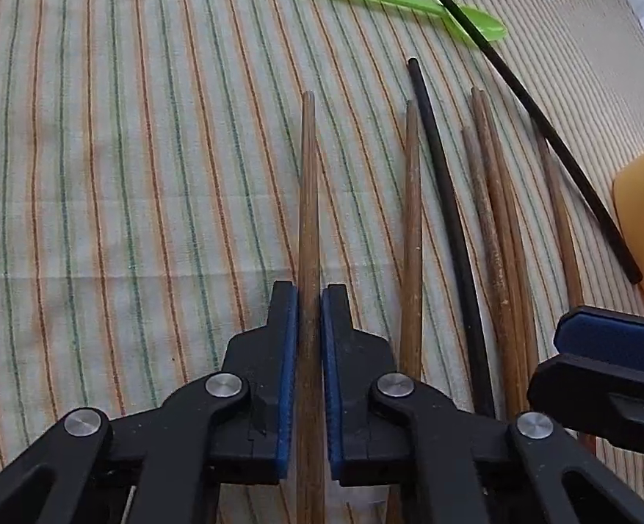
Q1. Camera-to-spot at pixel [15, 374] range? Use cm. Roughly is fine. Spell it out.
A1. Ten centimetres.

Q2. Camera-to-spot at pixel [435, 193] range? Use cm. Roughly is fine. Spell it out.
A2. Seventeen centimetres.

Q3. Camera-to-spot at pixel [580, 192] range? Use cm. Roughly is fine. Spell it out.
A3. Twenty-one centimetres.

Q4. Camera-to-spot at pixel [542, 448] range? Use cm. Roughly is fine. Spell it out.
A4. Seven centimetres.

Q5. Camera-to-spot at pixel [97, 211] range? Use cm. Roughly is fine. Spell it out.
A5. Twelve centimetres.

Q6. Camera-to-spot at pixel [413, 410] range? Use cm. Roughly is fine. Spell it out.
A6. Eight centimetres.

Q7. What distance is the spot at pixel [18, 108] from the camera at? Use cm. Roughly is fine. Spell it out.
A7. Eleven centimetres.

